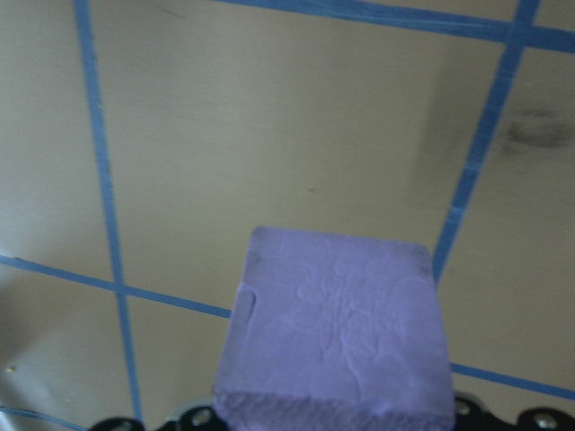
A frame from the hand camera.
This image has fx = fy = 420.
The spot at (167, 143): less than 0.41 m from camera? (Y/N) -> Y
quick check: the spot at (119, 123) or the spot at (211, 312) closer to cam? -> the spot at (119, 123)
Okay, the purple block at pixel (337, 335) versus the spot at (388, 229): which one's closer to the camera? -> the purple block at pixel (337, 335)
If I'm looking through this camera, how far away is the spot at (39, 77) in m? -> 0.271 m
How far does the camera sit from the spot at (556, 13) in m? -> 0.196 m
